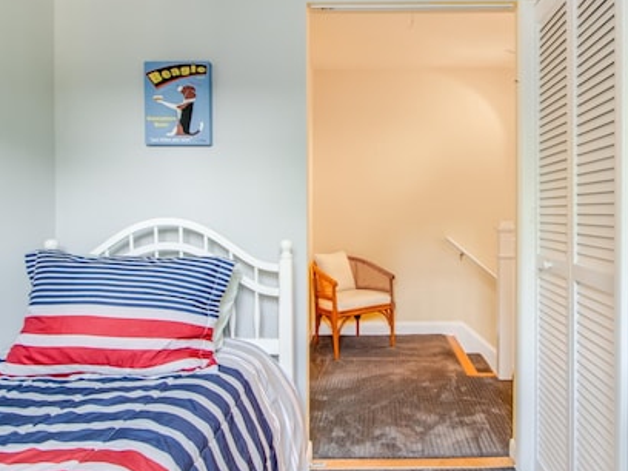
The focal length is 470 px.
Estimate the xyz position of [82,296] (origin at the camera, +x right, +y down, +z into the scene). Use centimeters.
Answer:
(-79, 21, 176)

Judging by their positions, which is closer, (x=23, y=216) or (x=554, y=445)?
(x=554, y=445)

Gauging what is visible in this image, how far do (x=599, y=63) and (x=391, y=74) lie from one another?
10.6 ft

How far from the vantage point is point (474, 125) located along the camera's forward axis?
423 cm

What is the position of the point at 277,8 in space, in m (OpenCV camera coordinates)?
(-0.15, -1.01, 2.10)

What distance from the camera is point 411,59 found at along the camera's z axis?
4.00 meters

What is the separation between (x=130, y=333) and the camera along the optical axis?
5.50 ft

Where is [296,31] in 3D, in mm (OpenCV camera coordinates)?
(-68, -910, 2087)

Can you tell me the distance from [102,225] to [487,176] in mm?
3285

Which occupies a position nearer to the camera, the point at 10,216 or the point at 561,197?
the point at 561,197

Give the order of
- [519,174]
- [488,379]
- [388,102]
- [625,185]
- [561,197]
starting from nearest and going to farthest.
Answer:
[625,185]
[561,197]
[519,174]
[488,379]
[388,102]

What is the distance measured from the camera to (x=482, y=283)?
4195mm

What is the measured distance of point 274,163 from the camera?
2.13 metres

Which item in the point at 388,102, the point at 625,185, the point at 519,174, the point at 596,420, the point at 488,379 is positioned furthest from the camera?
the point at 388,102

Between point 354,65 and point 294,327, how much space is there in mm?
2960

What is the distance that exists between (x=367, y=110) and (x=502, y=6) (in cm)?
242

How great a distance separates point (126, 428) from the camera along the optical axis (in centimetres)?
120

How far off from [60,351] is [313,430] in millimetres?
1352

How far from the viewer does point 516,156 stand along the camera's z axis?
1.99m

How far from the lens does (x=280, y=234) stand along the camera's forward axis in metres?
2.14

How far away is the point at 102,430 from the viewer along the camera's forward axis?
121 cm

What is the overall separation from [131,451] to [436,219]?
366cm

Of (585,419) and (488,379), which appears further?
(488,379)
